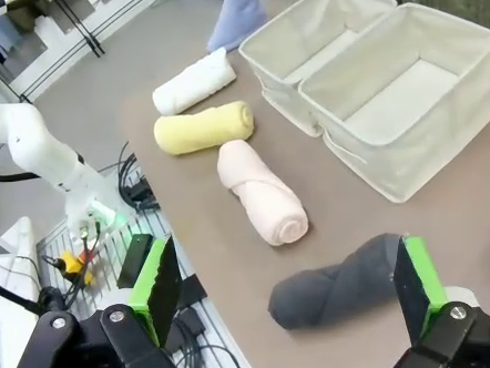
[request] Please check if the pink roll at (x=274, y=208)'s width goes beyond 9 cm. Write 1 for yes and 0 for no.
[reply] 0
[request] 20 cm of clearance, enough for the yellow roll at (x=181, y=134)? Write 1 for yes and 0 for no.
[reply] 1
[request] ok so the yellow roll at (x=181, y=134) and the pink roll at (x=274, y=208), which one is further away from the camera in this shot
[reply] The yellow roll.
